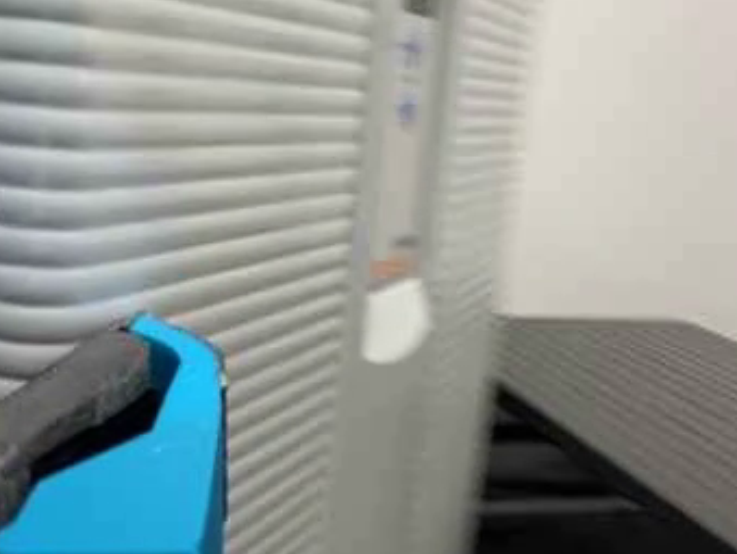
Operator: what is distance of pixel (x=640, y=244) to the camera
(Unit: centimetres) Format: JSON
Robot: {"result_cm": 73.7}
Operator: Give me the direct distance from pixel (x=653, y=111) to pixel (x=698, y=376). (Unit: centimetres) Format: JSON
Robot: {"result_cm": 21.5}
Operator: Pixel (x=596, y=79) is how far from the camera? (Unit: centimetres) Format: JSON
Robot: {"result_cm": 69.6}
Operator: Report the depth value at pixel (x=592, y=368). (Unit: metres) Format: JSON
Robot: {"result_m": 0.588}
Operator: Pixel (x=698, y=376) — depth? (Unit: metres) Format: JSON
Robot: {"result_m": 0.596}
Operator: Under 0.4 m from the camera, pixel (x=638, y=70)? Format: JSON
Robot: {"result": false}
